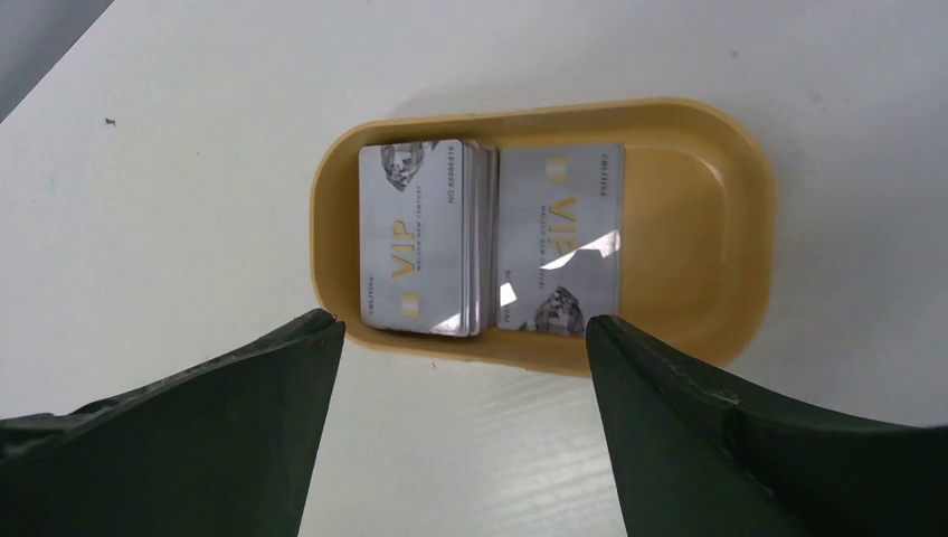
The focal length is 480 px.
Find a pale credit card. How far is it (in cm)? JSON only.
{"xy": [561, 181], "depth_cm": 22.2}
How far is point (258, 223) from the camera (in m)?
0.302
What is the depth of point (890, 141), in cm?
18.2
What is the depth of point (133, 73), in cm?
34.0
